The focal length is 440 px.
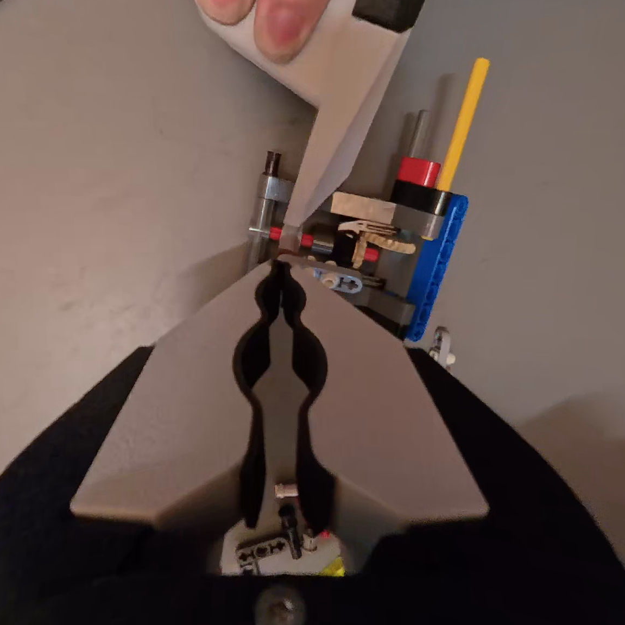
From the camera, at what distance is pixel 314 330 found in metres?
0.103

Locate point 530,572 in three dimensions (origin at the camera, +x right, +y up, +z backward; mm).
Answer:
(28, -34, -60)

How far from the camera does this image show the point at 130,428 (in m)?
0.076

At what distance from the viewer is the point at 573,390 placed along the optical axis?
218mm

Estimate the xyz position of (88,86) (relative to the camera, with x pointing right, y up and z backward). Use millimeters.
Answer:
(-81, 81, -151)

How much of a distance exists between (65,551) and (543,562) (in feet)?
0.212

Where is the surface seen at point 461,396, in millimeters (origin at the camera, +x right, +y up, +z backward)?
(28, -16, -87)

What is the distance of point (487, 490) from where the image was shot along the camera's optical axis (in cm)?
7.0

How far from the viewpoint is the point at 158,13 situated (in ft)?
0.501

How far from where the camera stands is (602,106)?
0.198 m

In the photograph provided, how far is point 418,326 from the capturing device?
0.537 feet

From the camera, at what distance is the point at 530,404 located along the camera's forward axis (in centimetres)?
21.4

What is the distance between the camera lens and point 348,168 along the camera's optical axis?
0.465ft
